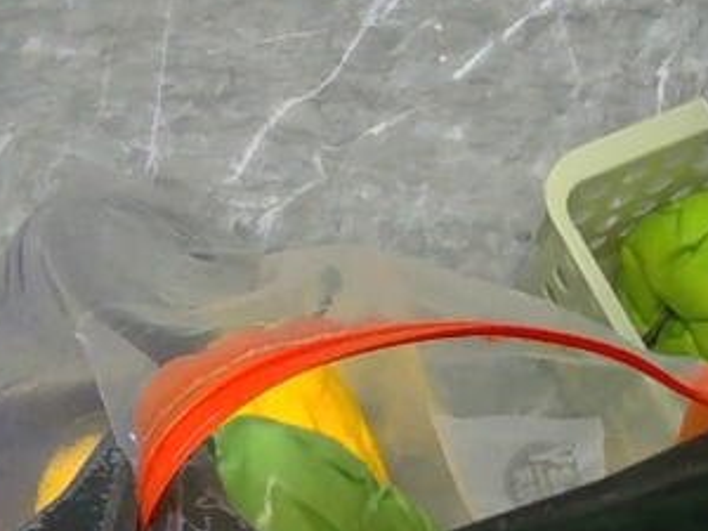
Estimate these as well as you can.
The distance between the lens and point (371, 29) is 44 centimeters.
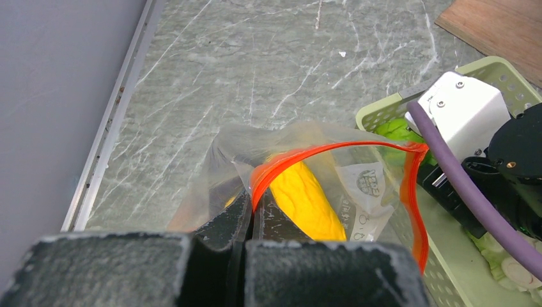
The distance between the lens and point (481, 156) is 23 centimeters.
